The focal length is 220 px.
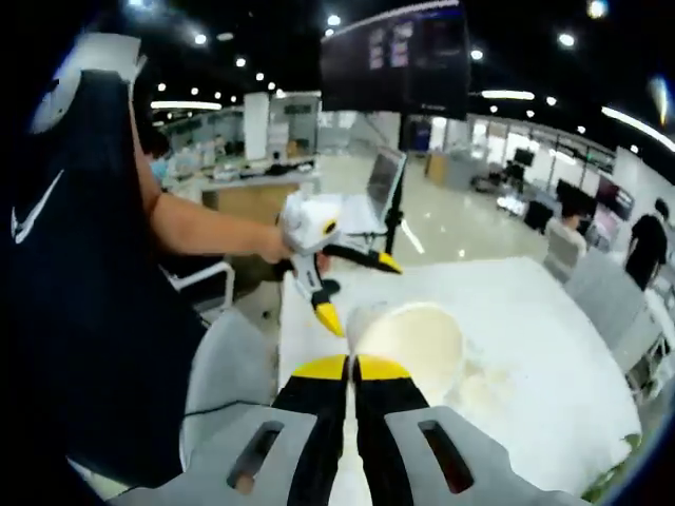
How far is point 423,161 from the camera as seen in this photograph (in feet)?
17.378

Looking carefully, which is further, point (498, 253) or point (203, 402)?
point (498, 253)

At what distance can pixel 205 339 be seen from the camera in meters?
0.316

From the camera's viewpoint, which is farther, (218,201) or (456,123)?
(456,123)

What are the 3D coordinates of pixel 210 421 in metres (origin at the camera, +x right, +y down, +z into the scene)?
(-0.217, 0.259, 0.228)

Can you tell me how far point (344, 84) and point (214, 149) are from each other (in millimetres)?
6477

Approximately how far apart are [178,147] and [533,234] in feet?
29.471

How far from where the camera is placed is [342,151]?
5.897 m

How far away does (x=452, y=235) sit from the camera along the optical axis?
2.949 m

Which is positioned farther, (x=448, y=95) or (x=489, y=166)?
(x=489, y=166)

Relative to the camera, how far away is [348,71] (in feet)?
1.791

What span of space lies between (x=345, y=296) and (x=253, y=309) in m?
1.077

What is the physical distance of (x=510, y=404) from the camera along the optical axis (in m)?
0.341

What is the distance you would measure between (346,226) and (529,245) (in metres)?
3.760

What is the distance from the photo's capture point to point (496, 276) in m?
0.760

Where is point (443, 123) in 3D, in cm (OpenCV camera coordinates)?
(232.9, -326.3, 444.4)

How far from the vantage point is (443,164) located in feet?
15.324

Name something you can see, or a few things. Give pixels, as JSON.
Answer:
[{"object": "held cup", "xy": [405, 337]}]
